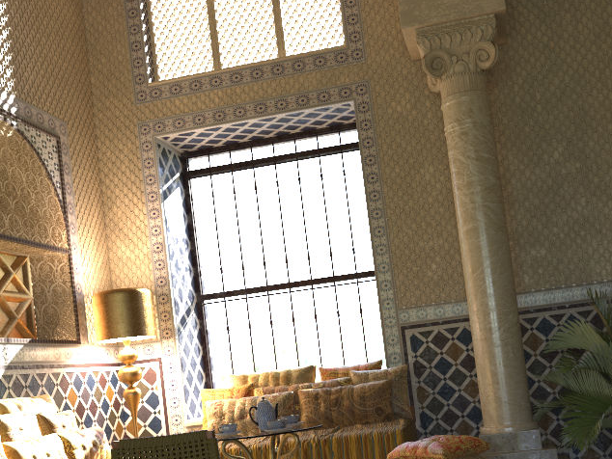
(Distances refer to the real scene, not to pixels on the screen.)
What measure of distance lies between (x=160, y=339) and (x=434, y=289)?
3779 millimetres

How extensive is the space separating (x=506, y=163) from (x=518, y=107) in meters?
0.72

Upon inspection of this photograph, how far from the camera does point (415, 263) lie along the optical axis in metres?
11.0

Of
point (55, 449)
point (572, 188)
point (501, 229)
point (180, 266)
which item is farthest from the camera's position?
point (180, 266)

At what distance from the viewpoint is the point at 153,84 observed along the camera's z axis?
12148 mm

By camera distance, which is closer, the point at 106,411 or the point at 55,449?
the point at 55,449

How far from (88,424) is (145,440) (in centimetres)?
627

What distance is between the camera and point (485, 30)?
398 inches

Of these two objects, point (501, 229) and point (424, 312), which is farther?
point (424, 312)

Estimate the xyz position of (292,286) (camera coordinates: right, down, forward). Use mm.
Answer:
(-200, 827, 12283)

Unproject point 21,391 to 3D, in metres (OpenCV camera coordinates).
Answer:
(-3.10, 1.78, 9.32)

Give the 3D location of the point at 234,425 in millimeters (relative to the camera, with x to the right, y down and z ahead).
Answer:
(-676, 1836, 7894)

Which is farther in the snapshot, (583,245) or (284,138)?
(284,138)

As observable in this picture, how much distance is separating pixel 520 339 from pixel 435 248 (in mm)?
1748

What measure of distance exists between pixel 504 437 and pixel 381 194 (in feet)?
11.6

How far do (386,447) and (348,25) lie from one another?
5599 mm

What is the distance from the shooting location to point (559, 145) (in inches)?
423

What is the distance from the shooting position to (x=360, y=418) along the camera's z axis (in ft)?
33.0

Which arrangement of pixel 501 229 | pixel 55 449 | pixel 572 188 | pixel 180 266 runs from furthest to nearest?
pixel 180 266, pixel 572 188, pixel 501 229, pixel 55 449

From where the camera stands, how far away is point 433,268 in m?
10.9

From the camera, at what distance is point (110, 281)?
1190cm

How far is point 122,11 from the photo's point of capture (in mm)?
12440

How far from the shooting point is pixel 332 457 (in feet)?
31.2
